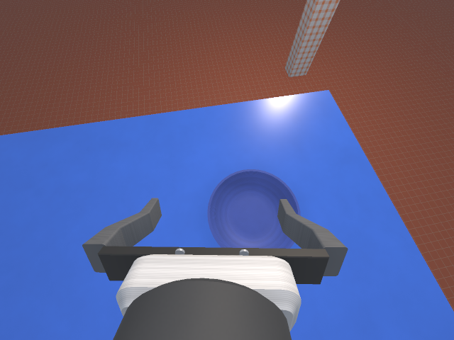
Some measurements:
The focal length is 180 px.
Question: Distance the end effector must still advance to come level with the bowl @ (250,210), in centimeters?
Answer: 8.2 cm forward.

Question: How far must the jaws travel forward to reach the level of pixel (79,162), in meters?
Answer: About 0.134 m.

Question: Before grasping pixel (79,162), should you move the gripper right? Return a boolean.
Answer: False

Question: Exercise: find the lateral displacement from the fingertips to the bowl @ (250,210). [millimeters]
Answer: Estimate: 37 mm to the right.

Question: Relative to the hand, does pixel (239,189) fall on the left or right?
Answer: Right for pixel (239,189).

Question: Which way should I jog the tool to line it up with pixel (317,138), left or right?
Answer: Looks like right.

